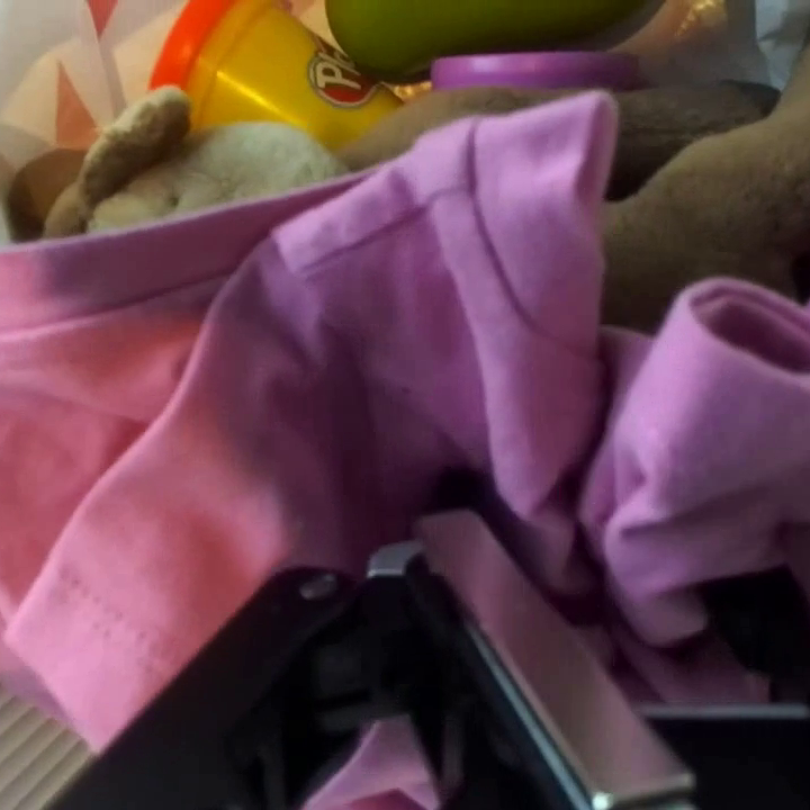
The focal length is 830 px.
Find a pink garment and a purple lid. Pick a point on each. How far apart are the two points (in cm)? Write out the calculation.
Pink garment: pixel (434, 315), depth ≈ 11.9 cm
Purple lid: pixel (534, 70), depth ≈ 17.8 cm
Offset across the image ≈ 6.3 cm
Depth offset = 17.8 − 11.9 = 5.9 cm
Distance = √(offset across the image² + depth offset²) = √(6.3² + 5.9²) = 8.6 cm
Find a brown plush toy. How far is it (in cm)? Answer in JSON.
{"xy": [725, 204], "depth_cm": 13.9}
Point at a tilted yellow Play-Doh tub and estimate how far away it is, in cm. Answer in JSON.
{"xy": [264, 79], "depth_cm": 19.5}
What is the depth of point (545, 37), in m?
0.195
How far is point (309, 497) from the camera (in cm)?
12.9
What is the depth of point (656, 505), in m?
0.103
